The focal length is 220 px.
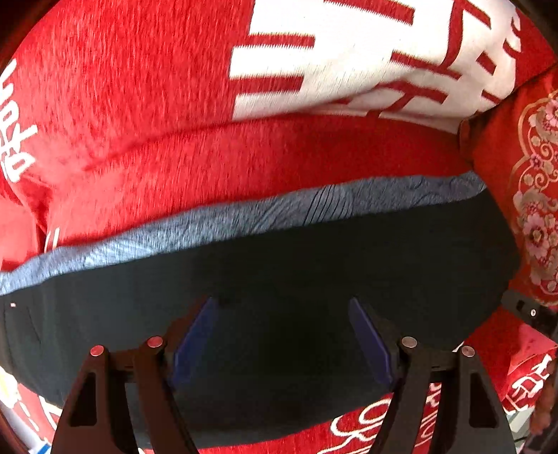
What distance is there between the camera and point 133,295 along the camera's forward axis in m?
0.135

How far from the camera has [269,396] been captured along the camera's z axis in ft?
0.371

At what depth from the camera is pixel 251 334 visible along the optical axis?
13.0 cm

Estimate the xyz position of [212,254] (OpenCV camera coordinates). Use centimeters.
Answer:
(-4.6, 1.9, 14.7)

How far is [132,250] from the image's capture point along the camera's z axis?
14.5 centimetres

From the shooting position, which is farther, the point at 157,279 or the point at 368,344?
the point at 157,279

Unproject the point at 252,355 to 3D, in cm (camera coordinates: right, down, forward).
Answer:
(-1.8, 8.3, 12.4)

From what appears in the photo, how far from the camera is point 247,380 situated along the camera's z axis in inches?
4.62

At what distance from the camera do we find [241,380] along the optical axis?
0.117m

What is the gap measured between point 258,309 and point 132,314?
0.100 meters

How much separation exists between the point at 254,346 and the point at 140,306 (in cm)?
9.0

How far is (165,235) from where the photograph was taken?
149 mm

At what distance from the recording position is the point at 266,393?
114 millimetres

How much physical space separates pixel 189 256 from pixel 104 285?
0.291ft

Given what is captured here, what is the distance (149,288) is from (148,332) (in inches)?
1.30

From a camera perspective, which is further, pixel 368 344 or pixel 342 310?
pixel 342 310

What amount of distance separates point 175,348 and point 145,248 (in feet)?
0.343

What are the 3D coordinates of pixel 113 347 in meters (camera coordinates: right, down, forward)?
(-0.135, 0.095, 0.119)

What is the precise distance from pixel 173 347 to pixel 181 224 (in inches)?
3.99

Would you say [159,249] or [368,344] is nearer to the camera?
[368,344]

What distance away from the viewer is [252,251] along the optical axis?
150 millimetres
